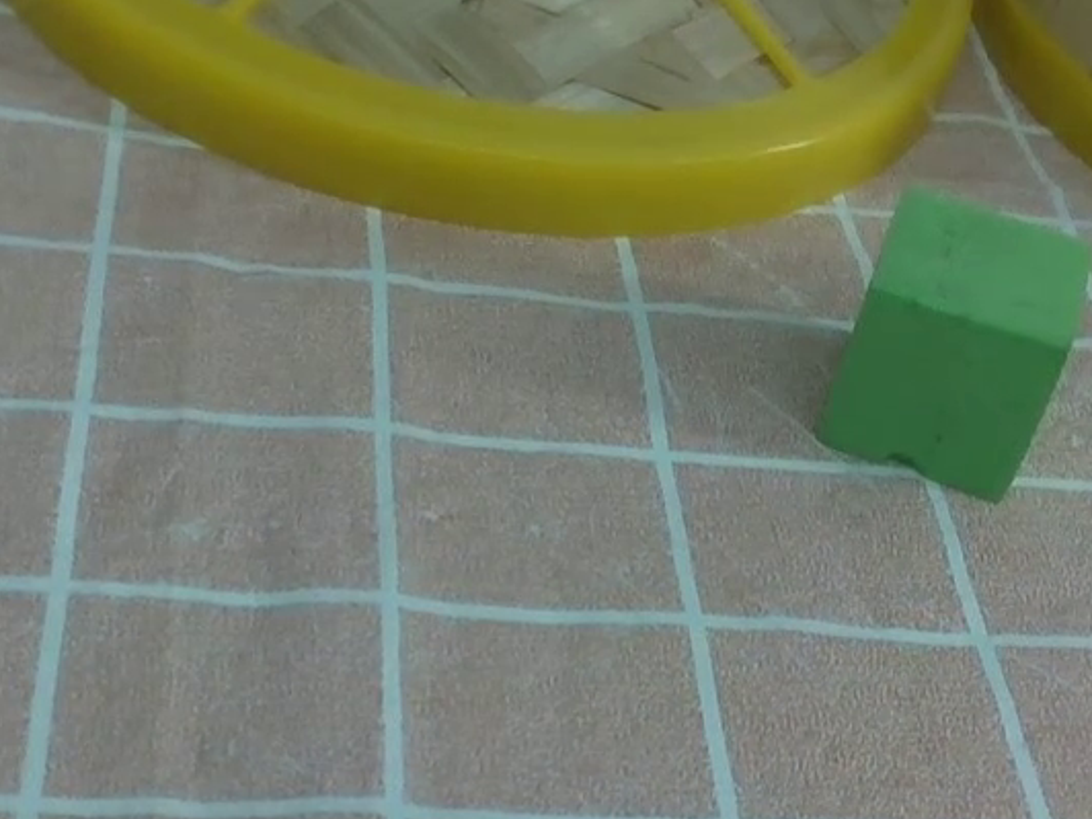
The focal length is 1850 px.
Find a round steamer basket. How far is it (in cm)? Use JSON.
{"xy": [514, 44], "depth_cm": 35.3}
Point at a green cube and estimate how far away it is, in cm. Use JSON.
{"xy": [971, 315], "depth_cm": 30.0}
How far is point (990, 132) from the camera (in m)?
0.411
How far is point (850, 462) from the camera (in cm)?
32.2
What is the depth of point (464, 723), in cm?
26.3
